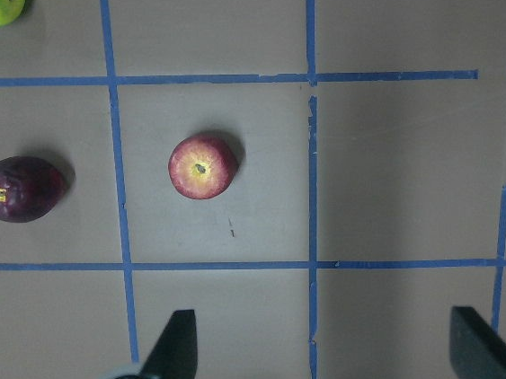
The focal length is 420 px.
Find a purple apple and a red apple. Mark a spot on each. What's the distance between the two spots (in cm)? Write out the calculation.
Purple apple: pixel (24, 189), depth: about 43.8 cm
Red apple: pixel (203, 167), depth: about 44.7 cm
Offset in the image plane: about 18.8 cm
Depth offset = 44.7 - 43.8 = 0.9 cm
Total distance = sqrt(offset in the image plane^2 + depth offset^2) = sqrt(18.8^2 + 0.9^2) = 18.8 cm
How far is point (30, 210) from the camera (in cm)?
44.6
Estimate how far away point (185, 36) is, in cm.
46.1
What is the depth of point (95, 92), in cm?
47.7
